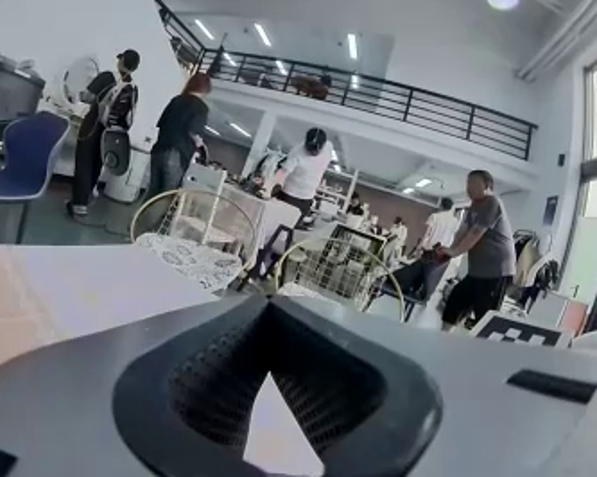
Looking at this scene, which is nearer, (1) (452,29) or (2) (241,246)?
(2) (241,246)

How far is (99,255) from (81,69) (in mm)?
2792

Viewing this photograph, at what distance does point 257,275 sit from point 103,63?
105.28 inches

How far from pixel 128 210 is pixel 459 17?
6.43m

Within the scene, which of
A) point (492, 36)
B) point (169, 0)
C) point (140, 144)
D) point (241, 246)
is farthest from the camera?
point (169, 0)

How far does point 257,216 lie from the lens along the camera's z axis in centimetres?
176.9

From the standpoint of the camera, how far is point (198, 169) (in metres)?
1.55

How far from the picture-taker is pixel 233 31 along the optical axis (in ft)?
18.35

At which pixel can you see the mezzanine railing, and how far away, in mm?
(402, 95), 4324 mm

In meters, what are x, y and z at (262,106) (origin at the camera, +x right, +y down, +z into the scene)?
(-0.652, -2.494, 4.694)

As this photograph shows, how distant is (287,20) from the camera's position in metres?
4.39

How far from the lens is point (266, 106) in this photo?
4682 millimetres

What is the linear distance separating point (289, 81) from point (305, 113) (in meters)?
0.96

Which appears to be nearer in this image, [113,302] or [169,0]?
[113,302]

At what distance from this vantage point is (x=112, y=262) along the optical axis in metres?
0.37

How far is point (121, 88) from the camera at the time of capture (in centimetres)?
171.4

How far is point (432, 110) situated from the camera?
168.38 inches

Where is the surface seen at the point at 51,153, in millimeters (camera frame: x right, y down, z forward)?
(-1030, -299, 816)
